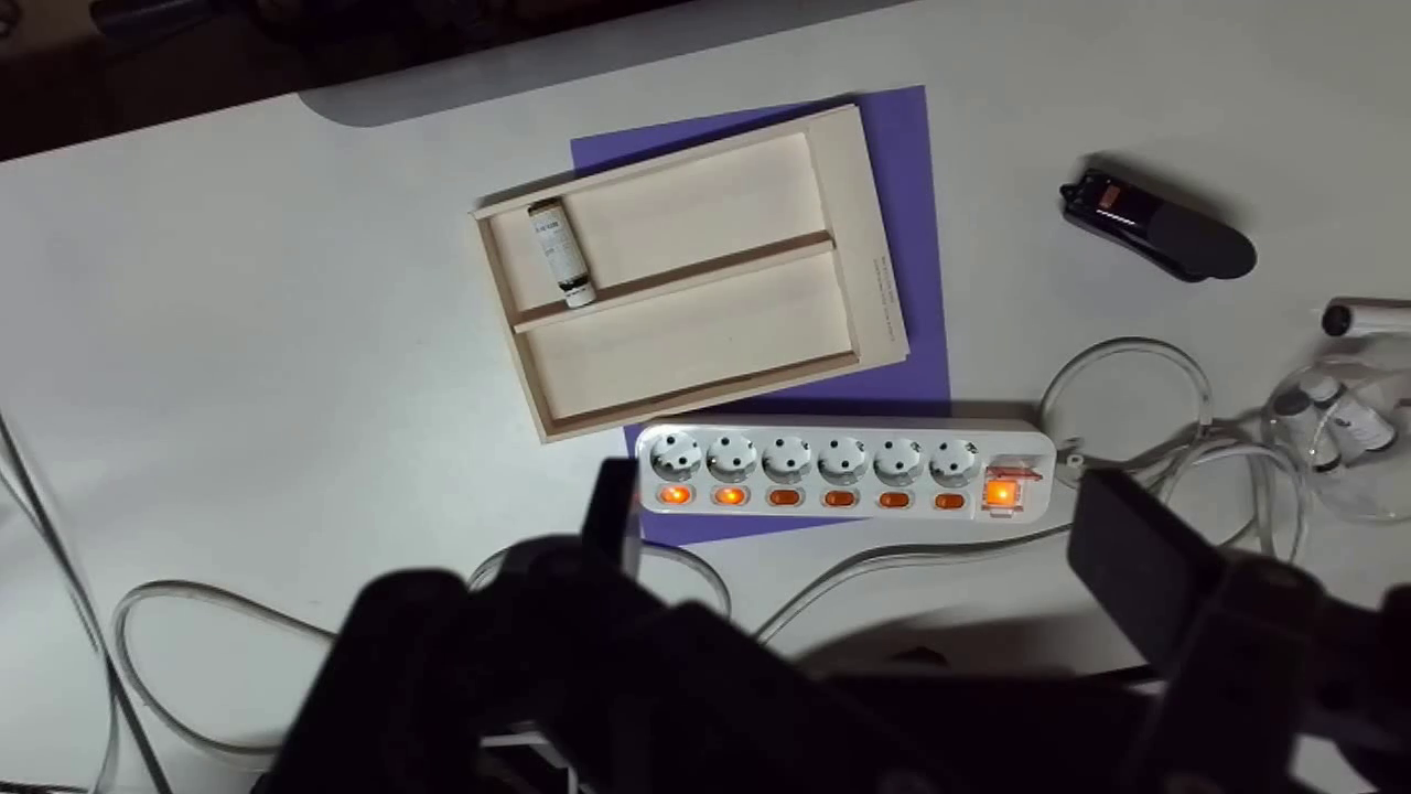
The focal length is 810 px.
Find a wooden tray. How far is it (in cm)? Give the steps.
Position in the image: (732, 238)
Endpoints: (503, 321), (883, 231)
Span in pixels = √((883 - 503)² + (321 - 231)²) = 391 px
Real span ≈ 28.8 cm
Distance from the camera = focal length · real span / span in pixels = 810 · 28.8 / 391 = 59.7 cm
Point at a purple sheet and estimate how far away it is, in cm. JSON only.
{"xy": [894, 389], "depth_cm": 63.2}
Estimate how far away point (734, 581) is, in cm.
67.5
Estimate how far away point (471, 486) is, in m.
0.65
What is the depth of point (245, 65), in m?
1.25
